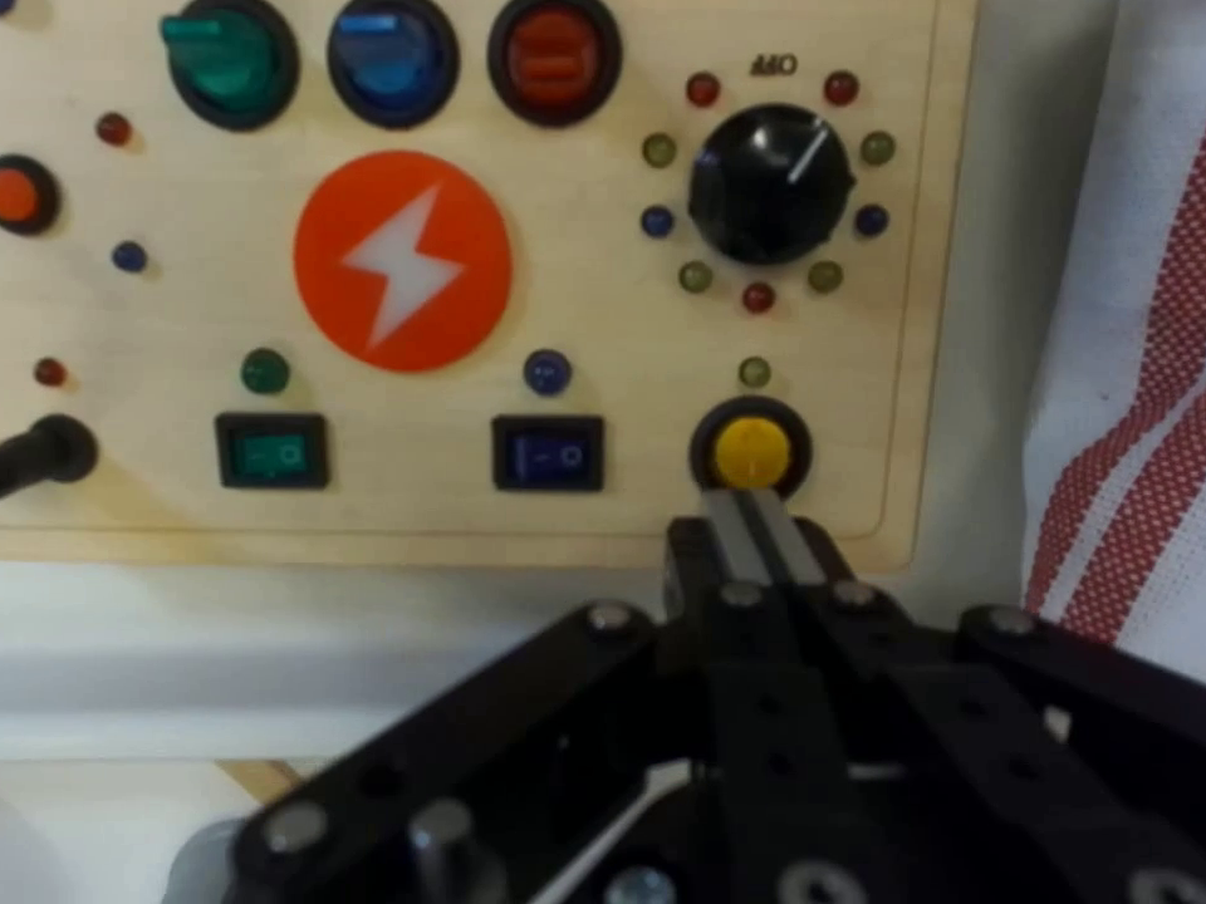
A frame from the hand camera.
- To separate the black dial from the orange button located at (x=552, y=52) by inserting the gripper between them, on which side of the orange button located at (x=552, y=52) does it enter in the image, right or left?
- Right.
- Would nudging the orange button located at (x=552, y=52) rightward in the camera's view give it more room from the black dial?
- No.
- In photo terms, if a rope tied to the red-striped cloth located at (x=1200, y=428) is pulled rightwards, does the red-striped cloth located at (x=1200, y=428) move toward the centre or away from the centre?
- Away from the centre.
